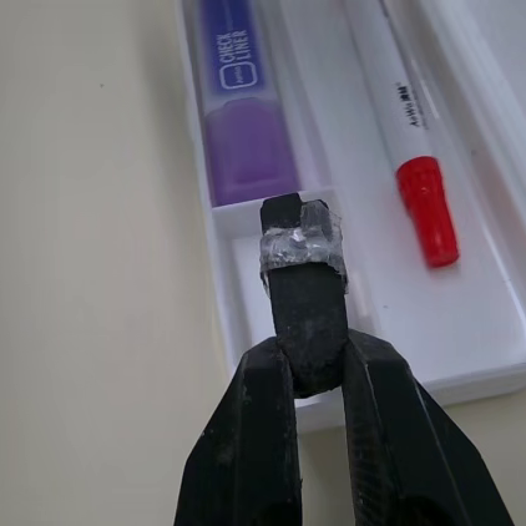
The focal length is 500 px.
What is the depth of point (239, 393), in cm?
7.7
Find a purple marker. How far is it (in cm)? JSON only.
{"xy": [248, 146], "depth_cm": 15.2}
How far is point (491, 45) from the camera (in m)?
0.18
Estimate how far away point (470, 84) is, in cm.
16.4
